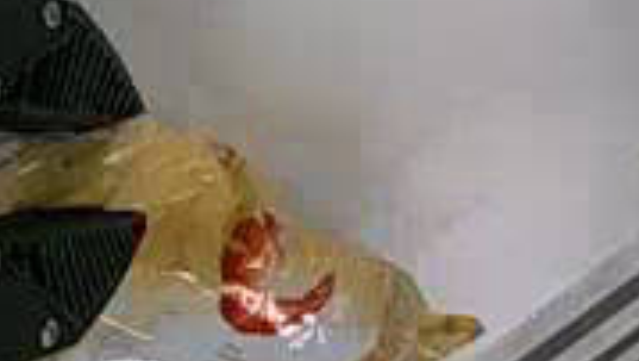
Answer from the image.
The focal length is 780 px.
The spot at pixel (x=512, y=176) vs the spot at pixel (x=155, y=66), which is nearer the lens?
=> the spot at pixel (x=155, y=66)
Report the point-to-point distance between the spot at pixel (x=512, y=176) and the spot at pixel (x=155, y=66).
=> 241 millimetres
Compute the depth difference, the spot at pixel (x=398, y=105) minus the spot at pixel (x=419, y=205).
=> -68 millimetres
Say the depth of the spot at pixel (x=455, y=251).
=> 449 millimetres
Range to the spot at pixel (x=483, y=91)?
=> 345 millimetres
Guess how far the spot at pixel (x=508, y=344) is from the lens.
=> 3323 millimetres
